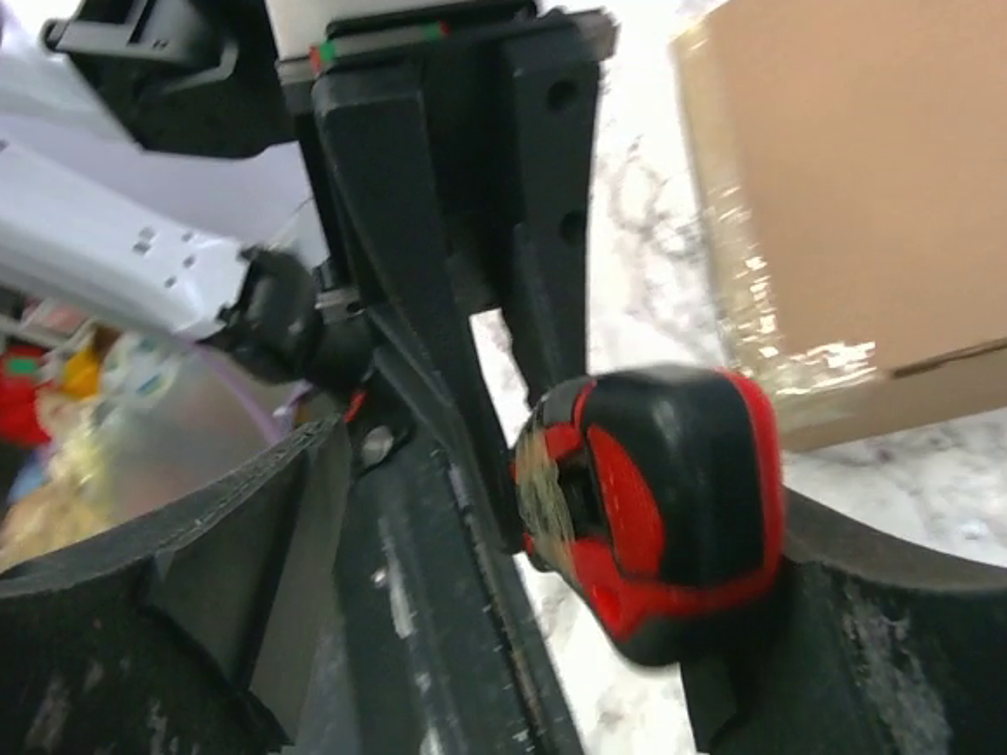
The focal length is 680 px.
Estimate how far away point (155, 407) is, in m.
0.825
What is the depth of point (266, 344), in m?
0.486
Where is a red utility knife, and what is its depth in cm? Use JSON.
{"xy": [650, 486], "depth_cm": 7.4}
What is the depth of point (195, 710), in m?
0.079
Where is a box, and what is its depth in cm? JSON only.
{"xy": [874, 99], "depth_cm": 31.7}
